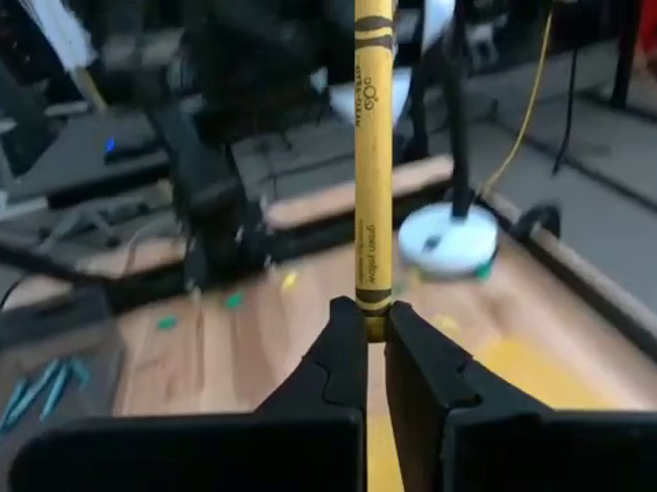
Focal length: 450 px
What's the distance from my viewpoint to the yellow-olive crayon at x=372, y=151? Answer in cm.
9.6
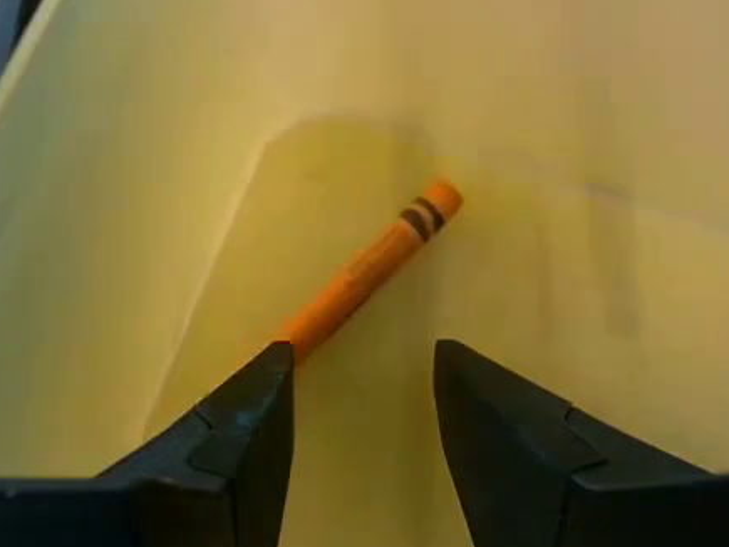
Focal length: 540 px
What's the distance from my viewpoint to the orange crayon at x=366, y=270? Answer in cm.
11.2
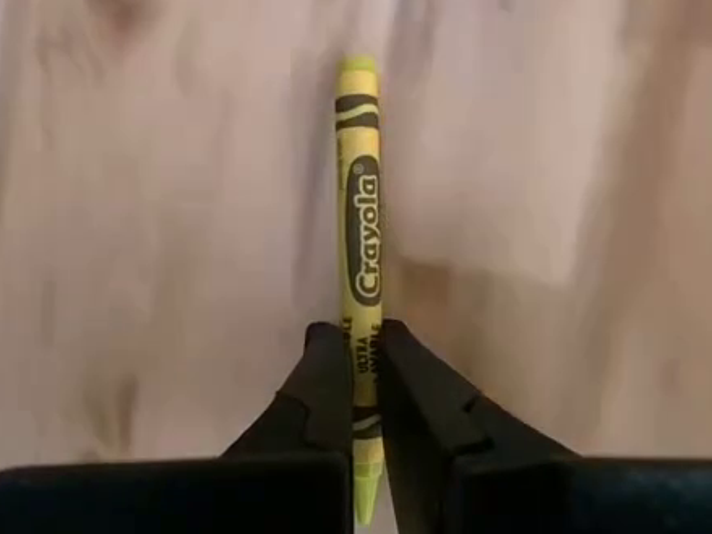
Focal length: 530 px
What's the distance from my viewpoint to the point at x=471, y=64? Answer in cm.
9.2
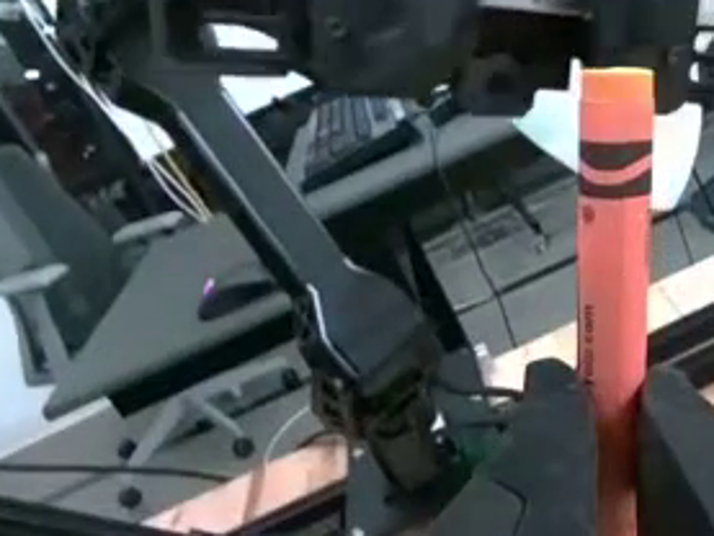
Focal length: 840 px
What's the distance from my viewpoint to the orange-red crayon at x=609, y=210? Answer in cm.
8.9
